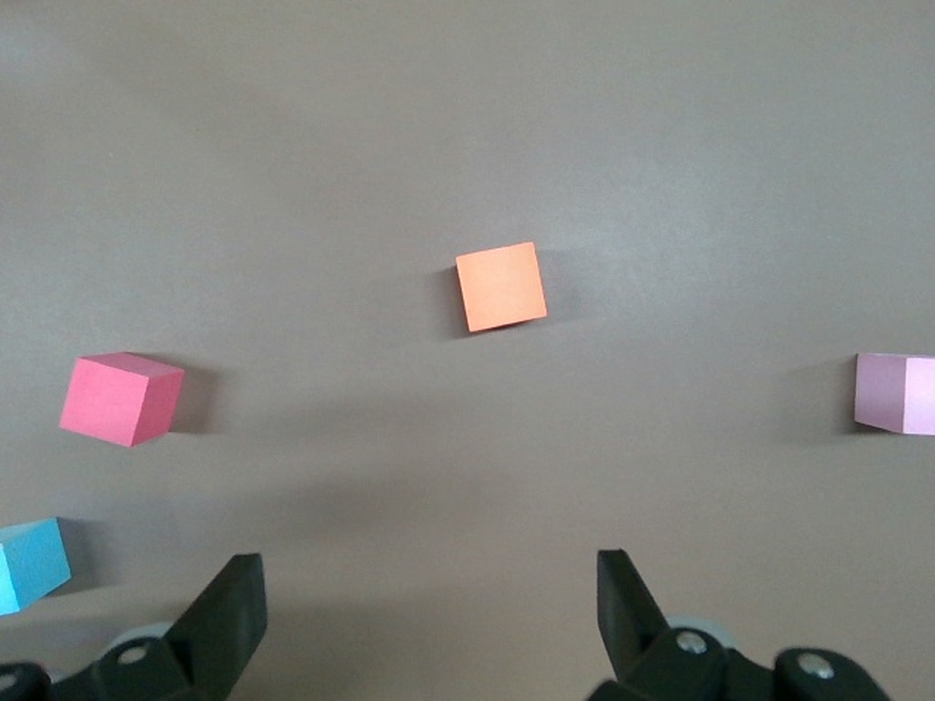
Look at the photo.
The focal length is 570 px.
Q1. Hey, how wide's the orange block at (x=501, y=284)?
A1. 61 mm

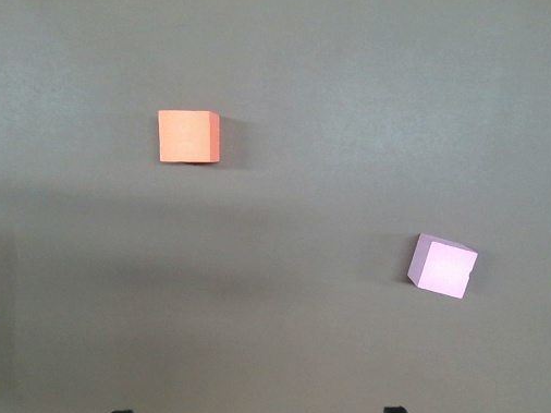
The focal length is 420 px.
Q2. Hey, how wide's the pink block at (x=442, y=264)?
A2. 73 mm

